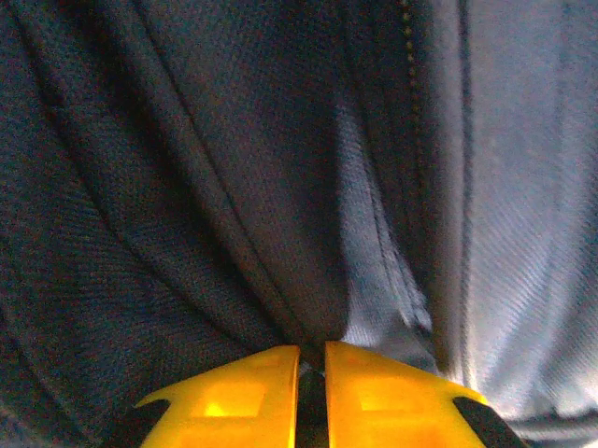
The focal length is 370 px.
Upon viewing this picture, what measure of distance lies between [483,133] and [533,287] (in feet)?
0.12

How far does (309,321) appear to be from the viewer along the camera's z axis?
0.280ft

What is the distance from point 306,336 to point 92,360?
0.04 meters

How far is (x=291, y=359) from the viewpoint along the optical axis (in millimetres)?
79

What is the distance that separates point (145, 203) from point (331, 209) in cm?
3.9

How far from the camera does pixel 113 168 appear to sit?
0.07 metres

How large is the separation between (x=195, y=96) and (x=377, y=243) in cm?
4.9

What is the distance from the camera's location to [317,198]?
0.08 m

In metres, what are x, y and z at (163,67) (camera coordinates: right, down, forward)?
(-0.023, -0.027, 0.062)

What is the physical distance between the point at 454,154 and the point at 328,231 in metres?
0.03

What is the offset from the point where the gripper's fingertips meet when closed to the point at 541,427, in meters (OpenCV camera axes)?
(0.067, 0.023, 0.010)

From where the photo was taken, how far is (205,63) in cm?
6.2

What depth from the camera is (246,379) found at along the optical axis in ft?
0.23

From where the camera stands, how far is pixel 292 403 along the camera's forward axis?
0.07 m

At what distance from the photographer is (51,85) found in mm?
62

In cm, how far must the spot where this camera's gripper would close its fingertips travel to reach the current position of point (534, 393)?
6.1

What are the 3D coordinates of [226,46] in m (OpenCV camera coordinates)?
(-0.012, -0.030, 0.062)

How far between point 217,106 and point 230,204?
0.062 feet

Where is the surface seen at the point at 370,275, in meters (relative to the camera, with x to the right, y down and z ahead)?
(0.018, 0.012, 0.087)

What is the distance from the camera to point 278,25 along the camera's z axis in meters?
0.06

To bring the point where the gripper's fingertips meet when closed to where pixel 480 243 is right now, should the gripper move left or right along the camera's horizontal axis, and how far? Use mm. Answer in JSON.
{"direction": "right", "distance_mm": 32}

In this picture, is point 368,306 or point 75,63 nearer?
point 75,63

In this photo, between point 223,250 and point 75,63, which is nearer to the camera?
point 75,63

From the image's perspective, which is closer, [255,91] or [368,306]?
[255,91]
